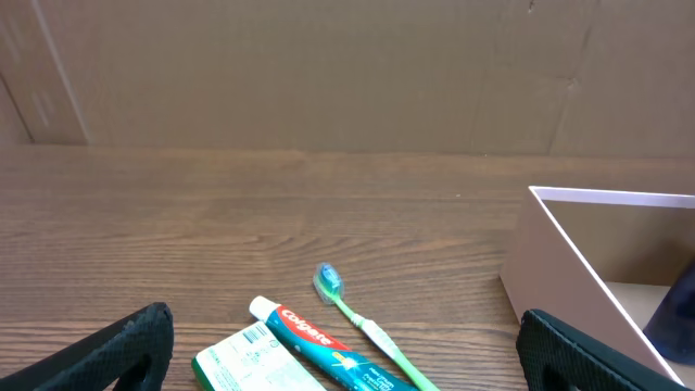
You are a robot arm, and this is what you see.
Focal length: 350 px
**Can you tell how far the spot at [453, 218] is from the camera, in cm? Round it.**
45 cm.

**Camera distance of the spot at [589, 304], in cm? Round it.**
21 cm.

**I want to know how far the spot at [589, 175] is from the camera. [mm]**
564 mm.

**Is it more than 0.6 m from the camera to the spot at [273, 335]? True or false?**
False.

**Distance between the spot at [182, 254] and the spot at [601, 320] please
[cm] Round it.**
37 cm.

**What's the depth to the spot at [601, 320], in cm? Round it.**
20 cm.

